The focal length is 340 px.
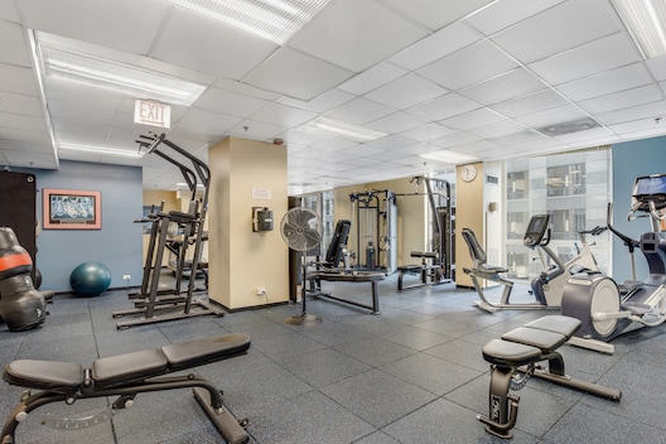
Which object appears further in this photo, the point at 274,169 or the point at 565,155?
the point at 565,155

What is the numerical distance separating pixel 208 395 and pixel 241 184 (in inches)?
137

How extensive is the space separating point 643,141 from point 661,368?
465 cm

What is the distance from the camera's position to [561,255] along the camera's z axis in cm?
748

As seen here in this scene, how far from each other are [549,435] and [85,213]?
8.16 m

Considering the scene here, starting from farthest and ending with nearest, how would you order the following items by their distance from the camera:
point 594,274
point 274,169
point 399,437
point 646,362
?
point 274,169
point 594,274
point 646,362
point 399,437

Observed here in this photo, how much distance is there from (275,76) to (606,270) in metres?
6.97

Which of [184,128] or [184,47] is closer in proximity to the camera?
[184,47]

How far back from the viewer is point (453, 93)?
3.83 meters

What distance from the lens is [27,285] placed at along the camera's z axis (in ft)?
14.2

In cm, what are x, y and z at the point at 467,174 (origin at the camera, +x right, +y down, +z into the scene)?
(293, -102, 743)

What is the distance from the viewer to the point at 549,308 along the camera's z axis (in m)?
5.46

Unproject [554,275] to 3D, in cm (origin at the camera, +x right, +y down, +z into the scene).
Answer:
(343, 84, 529)

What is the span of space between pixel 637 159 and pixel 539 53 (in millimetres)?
4727

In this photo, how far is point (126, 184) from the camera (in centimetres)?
729

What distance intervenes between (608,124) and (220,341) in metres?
5.87

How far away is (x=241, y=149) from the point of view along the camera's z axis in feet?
17.5

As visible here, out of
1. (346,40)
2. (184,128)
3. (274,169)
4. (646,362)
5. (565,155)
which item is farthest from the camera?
(565,155)

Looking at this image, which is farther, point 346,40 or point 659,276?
point 659,276

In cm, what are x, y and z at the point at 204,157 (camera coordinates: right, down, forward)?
(-248, -124, 644)

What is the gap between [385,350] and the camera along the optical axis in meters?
3.58

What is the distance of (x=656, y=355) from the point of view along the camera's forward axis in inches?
136

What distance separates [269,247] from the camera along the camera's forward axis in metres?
5.59
